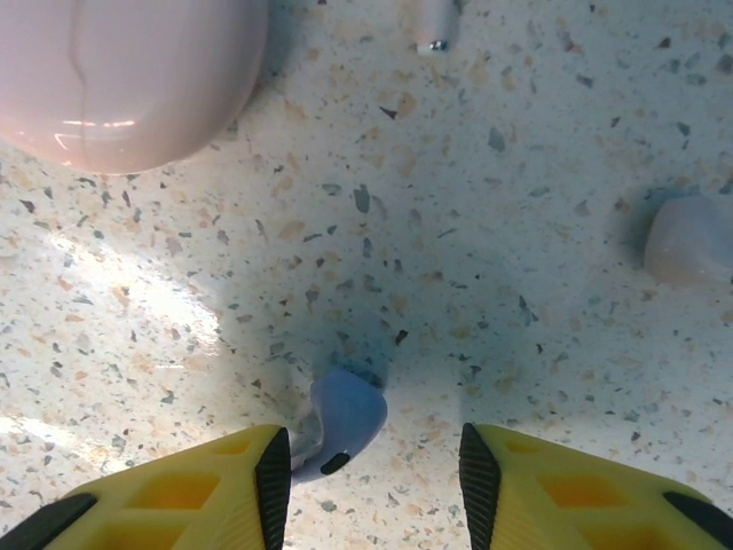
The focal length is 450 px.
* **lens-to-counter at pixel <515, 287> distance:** 9 centimeters.
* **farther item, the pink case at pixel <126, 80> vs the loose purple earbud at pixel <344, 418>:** The loose purple earbud.
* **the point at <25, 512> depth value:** 11 centimeters.
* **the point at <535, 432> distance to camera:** 10 centimeters.
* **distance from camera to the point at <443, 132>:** 8 centimeters.
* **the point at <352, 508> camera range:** 11 centimeters.
